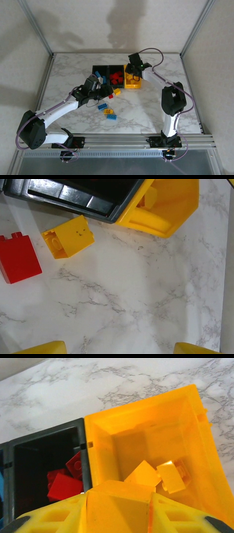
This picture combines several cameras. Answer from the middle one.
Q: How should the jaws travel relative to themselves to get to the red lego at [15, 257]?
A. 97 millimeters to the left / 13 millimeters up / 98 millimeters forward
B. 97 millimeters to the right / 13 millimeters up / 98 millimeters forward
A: A
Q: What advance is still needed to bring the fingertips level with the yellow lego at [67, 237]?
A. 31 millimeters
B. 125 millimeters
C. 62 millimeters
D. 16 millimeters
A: B
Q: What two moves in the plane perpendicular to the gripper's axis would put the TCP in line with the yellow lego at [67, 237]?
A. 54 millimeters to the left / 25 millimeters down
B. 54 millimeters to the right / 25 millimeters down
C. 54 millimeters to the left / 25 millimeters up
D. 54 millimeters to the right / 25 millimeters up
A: C
